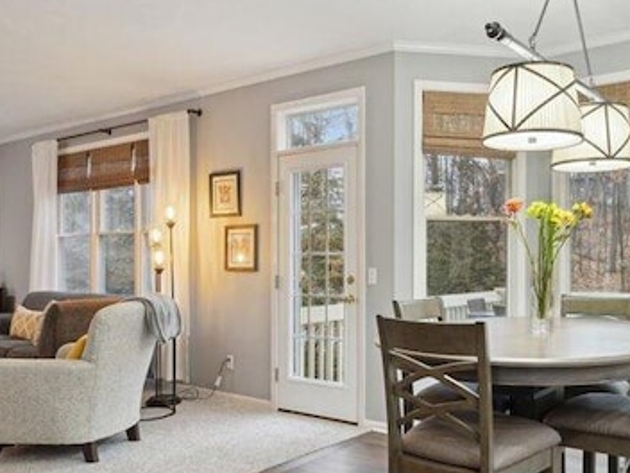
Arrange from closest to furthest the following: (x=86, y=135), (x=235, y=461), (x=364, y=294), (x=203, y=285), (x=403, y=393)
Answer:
(x=403, y=393)
(x=235, y=461)
(x=364, y=294)
(x=203, y=285)
(x=86, y=135)

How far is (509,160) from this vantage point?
449cm

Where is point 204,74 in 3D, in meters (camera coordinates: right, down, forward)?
(-0.87, -1.32, 5.45)

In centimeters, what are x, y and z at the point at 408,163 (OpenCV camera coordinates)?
(67, -51, 444)

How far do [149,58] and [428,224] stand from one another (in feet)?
8.01

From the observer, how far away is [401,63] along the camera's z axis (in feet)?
14.6

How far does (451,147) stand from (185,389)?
320 centimetres

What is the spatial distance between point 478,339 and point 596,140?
138 cm

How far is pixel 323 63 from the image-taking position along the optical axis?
4.92m

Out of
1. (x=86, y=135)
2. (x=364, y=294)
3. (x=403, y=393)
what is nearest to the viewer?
(x=403, y=393)

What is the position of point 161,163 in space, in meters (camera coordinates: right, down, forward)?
(-1.34, -0.65, 6.06)

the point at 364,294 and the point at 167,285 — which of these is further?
the point at 167,285

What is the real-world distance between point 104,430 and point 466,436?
266cm

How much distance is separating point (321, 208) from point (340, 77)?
0.99 m

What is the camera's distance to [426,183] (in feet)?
14.7

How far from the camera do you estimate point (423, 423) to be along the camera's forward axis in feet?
7.19

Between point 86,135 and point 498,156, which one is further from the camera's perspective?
point 86,135

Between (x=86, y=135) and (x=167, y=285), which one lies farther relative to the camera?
(x=86, y=135)

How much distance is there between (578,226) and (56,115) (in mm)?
5467

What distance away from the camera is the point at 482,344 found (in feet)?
5.94

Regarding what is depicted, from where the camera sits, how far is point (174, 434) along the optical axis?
443cm

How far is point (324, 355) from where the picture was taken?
4850mm

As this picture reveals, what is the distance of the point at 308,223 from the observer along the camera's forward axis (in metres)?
5.03
